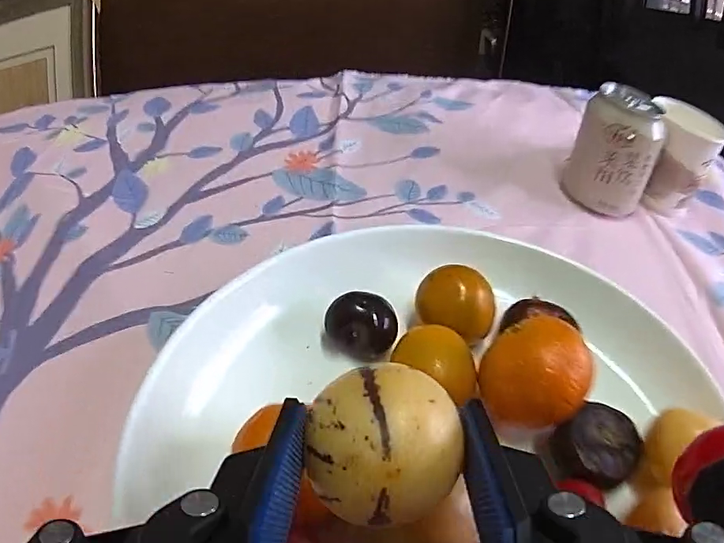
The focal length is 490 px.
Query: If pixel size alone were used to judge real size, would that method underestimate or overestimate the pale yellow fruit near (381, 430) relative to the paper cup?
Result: overestimate
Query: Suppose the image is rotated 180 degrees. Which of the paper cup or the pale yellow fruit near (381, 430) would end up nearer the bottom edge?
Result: the paper cup
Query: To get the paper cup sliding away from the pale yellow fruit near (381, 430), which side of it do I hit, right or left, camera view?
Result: left
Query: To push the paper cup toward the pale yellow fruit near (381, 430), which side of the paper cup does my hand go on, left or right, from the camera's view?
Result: right
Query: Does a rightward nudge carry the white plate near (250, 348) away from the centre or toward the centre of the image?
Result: toward the centre
